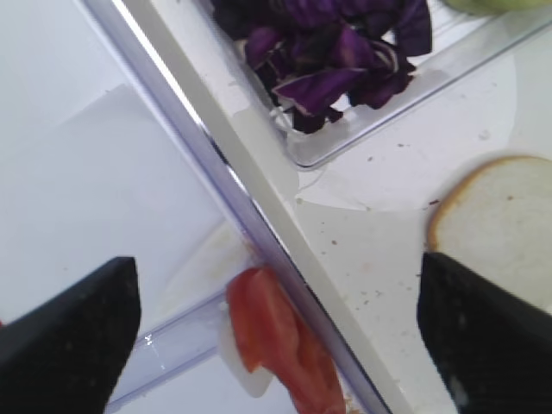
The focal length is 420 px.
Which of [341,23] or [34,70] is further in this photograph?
[34,70]

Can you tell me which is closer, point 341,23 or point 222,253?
point 341,23

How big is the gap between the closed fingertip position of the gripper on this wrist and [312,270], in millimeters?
132

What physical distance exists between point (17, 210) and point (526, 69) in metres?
0.288

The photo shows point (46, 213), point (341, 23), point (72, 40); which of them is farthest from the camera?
point (46, 213)

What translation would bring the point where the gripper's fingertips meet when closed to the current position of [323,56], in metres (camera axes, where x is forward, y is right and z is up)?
(0.075, 0.021, 0.089)

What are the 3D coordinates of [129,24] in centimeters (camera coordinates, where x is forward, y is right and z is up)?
(21.4, -7.4, 8.2)

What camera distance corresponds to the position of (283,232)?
0.244 metres

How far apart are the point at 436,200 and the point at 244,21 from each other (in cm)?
14.3

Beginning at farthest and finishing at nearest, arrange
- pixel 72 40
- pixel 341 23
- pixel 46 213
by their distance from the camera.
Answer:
pixel 46 213 > pixel 72 40 > pixel 341 23

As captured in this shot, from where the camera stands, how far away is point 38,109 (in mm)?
226

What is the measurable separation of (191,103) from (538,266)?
22.4 centimetres

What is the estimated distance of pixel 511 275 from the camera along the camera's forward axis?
0.256 meters

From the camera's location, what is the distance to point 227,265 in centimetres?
25.3

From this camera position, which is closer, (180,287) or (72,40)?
(72,40)

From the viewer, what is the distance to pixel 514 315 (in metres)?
0.083

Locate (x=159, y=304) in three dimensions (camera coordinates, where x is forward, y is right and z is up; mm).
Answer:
(259, -71, -72)

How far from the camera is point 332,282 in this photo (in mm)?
256

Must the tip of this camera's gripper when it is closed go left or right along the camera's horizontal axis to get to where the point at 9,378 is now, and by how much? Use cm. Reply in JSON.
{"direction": "left", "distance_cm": 4.2}

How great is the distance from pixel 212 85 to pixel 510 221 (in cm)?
18.5

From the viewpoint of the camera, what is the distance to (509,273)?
0.837 ft

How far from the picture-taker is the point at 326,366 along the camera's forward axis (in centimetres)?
22.7

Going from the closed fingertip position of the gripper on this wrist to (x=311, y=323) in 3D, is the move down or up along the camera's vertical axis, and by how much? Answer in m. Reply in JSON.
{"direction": "down", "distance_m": 0.051}

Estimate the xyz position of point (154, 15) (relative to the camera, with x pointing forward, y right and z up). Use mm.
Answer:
(212, -61, 85)

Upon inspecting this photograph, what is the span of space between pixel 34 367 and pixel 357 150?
0.625ft

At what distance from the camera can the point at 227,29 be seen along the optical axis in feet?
0.664

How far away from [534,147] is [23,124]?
27.8 centimetres
